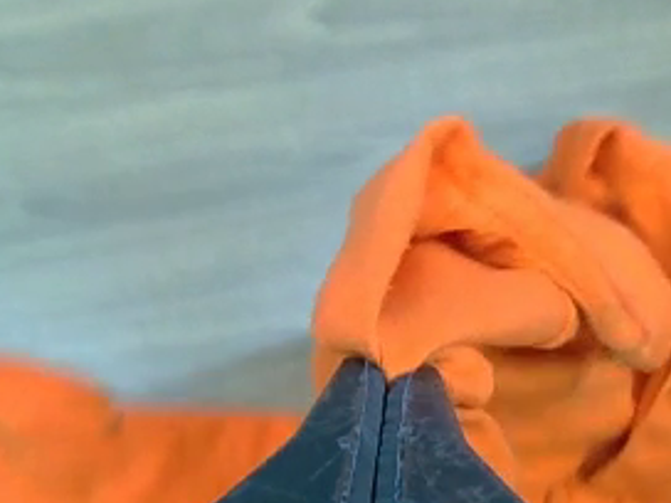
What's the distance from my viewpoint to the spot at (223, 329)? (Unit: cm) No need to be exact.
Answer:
About 42 centimeters.
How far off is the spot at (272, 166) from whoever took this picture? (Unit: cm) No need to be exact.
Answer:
Its depth is about 44 centimeters.
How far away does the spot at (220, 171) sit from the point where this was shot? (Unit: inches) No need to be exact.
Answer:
The camera is 17 inches from the spot at (220, 171).
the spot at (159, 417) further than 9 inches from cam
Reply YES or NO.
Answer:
YES
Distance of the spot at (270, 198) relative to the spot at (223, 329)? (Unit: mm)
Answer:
Estimated: 62 millimeters.
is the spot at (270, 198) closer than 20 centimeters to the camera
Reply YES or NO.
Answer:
NO
